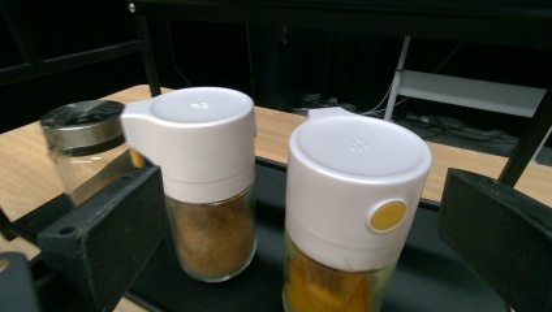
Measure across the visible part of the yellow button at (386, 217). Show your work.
Actual size ≈ 1.4 cm
Edges: (375, 229), (401, 203)
Size in the image = √((401 - 375)² + (229 - 203)²) = 37 px
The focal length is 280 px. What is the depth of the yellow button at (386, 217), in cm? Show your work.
Depth = focal length · actual size / size in the image = 280 · 1.4 / 37 = 10.6 cm
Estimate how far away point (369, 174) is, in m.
0.10
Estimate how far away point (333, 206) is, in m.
0.11
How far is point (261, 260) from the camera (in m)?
0.22
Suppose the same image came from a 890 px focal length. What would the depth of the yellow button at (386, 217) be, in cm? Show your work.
Depth = focal length · actual size / size in the image = 890 · 1.4 / 37 = 33.7 cm
